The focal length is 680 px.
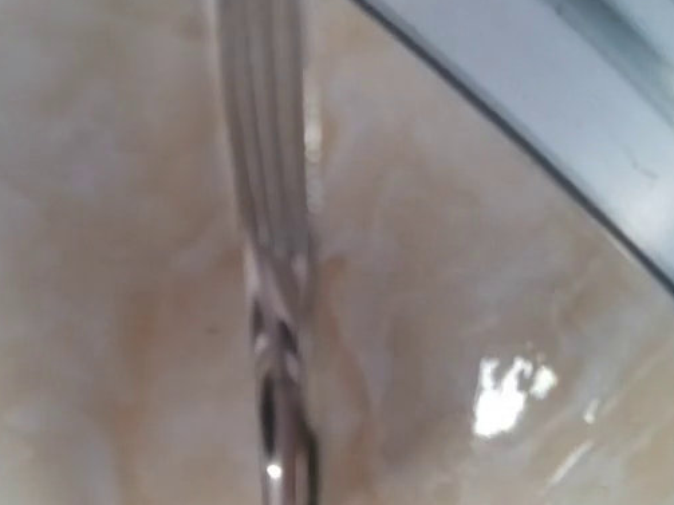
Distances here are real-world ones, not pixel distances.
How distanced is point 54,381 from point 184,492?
3.0cm

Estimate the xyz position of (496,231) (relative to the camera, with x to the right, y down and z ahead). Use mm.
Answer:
(25, -3, 108)

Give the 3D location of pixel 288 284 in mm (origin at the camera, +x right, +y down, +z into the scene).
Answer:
(-8, 5, 108)

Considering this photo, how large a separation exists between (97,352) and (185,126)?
0.040 meters

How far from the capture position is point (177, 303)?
0.108m

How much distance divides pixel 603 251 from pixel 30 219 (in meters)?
0.094

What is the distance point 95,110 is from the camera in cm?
10.3

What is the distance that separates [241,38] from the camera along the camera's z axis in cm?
10.2

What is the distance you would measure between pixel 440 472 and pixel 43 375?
7.0 cm

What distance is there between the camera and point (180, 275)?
10.7 centimetres

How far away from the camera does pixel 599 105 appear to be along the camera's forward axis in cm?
10.5

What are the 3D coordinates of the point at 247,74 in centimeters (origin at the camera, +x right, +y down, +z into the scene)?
(-1.4, -2.7, 10.2)

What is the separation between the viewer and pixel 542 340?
11.1cm

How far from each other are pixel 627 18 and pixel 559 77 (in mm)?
16

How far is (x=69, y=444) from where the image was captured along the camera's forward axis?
111mm

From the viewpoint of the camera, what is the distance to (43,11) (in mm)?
100

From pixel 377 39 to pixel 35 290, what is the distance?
0.225 ft

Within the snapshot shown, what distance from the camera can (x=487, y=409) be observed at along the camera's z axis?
112 millimetres
